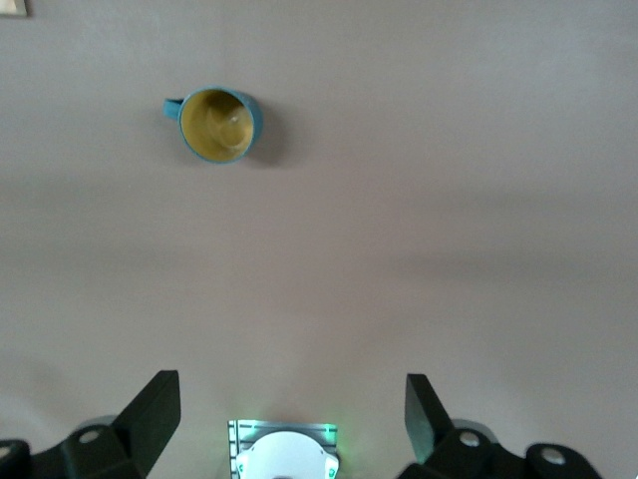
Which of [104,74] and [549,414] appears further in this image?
[549,414]

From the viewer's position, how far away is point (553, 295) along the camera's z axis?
587mm

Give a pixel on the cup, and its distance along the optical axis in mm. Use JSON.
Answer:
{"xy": [218, 124], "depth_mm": 505}

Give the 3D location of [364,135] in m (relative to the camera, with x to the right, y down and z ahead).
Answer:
(0.056, -0.140, 0.509)

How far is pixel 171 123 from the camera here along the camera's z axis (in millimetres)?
508

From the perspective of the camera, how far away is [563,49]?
46.9 centimetres

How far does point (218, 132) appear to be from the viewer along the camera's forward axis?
0.51 m

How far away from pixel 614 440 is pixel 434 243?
1.712 ft

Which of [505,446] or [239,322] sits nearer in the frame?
[239,322]

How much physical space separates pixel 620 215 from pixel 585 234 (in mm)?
51

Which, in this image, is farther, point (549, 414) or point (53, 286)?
point (549, 414)

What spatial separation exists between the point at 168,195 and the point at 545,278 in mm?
567

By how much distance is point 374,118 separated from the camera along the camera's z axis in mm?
501

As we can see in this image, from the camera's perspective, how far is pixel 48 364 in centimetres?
64.7

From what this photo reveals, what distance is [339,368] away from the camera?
0.64 m

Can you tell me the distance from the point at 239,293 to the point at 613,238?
557 millimetres

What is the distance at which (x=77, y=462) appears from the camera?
96 mm

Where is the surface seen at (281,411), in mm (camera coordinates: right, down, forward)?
(-70, 299, 675)
